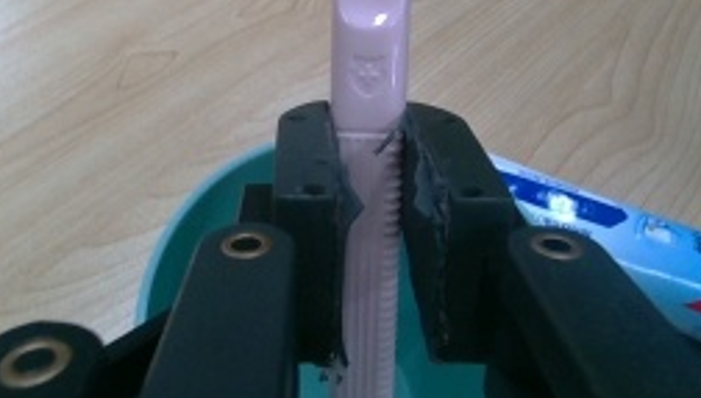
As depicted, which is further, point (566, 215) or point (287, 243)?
point (566, 215)

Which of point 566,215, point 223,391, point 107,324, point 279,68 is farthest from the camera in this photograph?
point 279,68

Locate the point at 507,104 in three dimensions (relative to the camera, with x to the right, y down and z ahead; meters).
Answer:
(0.074, -0.045, 0.286)

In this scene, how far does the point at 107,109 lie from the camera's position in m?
0.243

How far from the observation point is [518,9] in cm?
32.3

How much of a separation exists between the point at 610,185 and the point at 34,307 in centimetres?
23.7

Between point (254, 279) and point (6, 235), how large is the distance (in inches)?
7.05

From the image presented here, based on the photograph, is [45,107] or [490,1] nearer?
[45,107]

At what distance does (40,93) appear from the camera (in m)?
0.241

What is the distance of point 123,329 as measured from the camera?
20.2cm

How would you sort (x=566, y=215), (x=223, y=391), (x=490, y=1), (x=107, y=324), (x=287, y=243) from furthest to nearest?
(x=490, y=1), (x=566, y=215), (x=107, y=324), (x=287, y=243), (x=223, y=391)

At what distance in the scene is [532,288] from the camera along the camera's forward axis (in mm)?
70

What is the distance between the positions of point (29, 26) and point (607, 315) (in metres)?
0.270

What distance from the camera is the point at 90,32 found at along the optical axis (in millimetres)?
262

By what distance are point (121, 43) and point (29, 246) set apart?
0.101m

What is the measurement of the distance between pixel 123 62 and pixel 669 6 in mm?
302

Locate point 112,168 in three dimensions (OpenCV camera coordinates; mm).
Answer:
(-93, -12, 231)

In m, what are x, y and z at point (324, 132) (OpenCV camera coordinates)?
(-0.004, -0.011, 0.095)

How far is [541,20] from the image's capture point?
12.65 inches

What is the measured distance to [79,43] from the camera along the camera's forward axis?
0.257 meters

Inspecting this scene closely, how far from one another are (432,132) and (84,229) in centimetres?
16.5

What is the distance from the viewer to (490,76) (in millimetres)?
293
